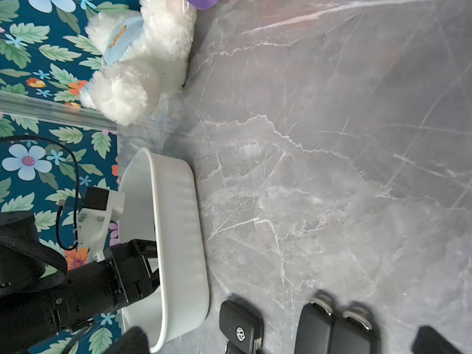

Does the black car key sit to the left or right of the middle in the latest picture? right
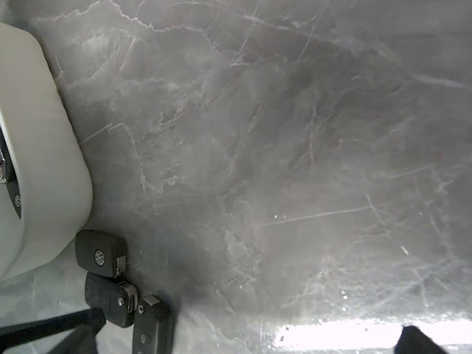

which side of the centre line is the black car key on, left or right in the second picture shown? left
